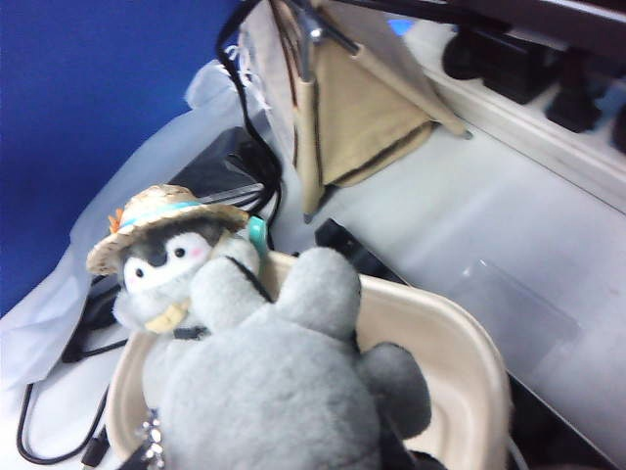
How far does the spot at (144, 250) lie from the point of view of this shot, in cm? 19.0 cm
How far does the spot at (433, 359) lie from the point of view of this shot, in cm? 17.6 cm
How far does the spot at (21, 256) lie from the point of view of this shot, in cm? 40.9 cm
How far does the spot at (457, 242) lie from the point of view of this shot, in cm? 27.7 cm
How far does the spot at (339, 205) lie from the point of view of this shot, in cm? 33.2 cm
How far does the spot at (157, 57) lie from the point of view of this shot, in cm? 38.4 cm
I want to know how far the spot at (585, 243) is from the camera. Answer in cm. 24.5 cm
